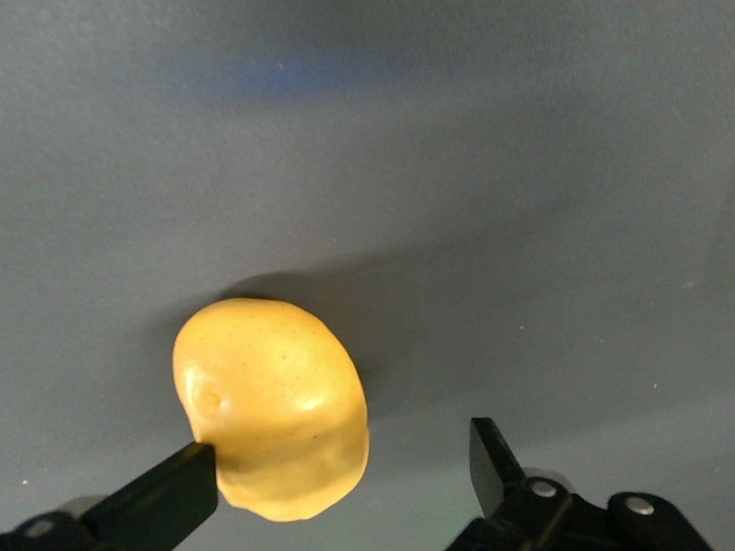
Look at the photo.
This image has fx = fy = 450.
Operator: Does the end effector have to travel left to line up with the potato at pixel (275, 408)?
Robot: yes
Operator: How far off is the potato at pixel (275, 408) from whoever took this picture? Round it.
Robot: around 14 centimetres
